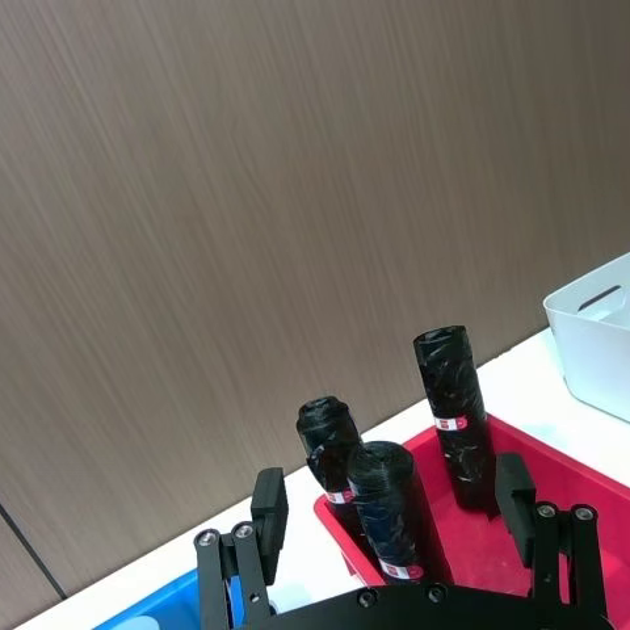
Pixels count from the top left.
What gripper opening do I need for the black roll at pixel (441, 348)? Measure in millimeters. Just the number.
44
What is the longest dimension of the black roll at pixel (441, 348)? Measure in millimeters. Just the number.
162
